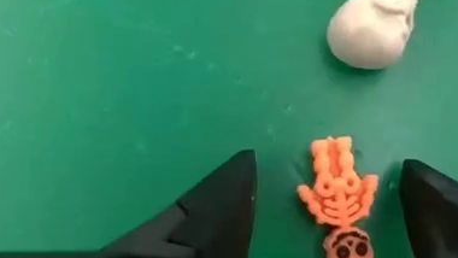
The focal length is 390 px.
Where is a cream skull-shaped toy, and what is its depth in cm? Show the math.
Position in the image: (371, 23)
Opposite edges: (340, 8), (413, 28)
Apparent size = √((413 - 340)² + (28 - 8)²) = 76 px
Actual size ≈ 2.2 cm
Distance = focal length · actual size / apparent size = 390 · 2.2 / 76 = 11.3 cm
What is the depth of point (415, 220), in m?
0.093
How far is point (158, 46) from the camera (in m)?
0.121
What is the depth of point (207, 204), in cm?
7.5
